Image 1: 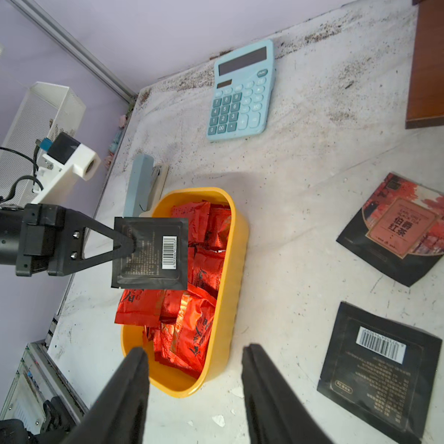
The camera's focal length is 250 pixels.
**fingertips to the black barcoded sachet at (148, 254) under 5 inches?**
no

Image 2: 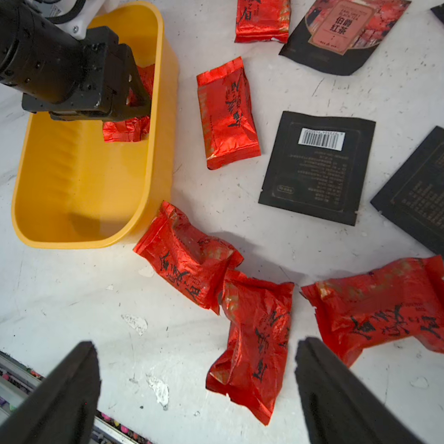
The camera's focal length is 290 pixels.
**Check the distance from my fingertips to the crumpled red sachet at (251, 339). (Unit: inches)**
5.0 inches

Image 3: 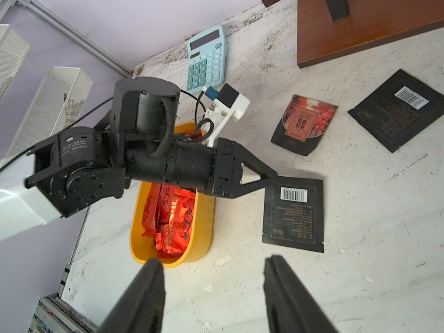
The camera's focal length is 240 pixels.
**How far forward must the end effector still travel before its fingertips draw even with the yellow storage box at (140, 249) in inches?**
9.8 inches

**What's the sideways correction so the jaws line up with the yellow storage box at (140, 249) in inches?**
left by 5.4 inches

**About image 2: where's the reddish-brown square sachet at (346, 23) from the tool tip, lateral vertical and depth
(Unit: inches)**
right by 5.6 inches, then up by 4.0 inches, then forward by 9.7 inches

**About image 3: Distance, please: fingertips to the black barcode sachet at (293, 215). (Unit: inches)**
11.5 inches

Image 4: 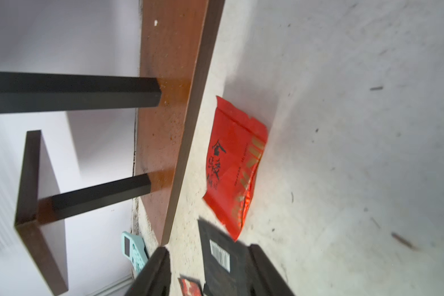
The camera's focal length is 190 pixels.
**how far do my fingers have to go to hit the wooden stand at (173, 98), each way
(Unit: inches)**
left by 1.5 inches, then up by 1.5 inches, then forward by 5.9 inches

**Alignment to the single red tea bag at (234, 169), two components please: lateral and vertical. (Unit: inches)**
right by 0.8 inches, then up by 0.3 inches

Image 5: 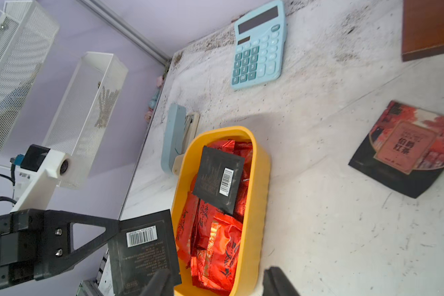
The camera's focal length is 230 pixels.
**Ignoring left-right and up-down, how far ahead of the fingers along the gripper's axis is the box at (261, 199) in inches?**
8.0 inches

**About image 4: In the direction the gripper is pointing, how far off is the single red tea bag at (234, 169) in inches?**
2.5 inches

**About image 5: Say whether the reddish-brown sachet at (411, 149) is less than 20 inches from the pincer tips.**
yes

